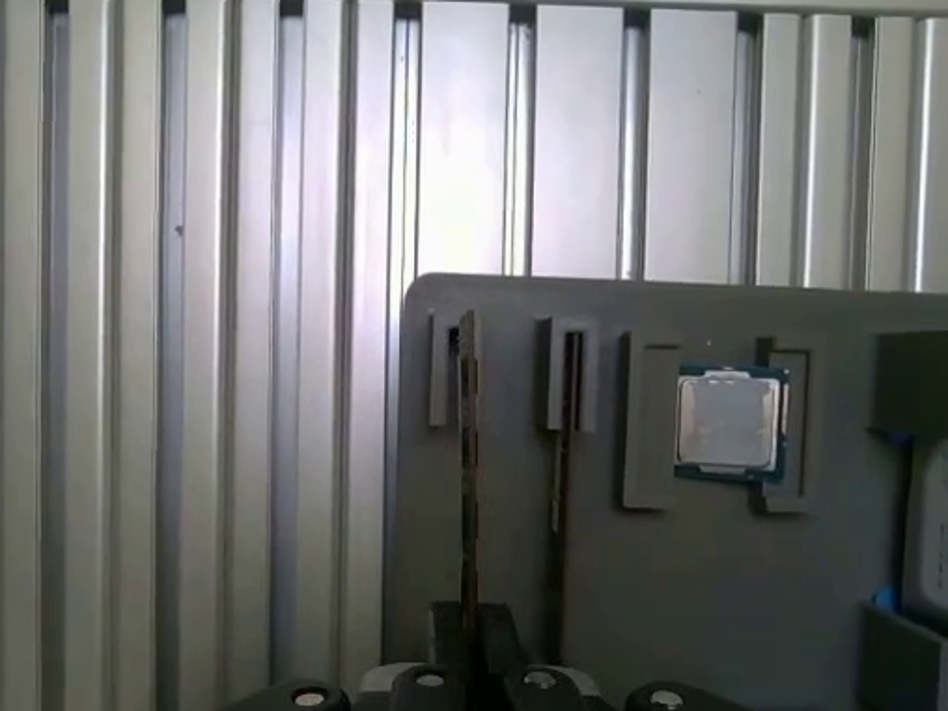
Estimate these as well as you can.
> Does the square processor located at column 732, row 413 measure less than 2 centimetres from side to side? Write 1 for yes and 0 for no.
0
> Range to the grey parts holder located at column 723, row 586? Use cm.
approximately 24.9 centimetres
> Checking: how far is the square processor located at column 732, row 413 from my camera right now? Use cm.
approximately 23.8 centimetres
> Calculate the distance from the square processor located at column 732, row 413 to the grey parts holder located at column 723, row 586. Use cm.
approximately 6.0 centimetres
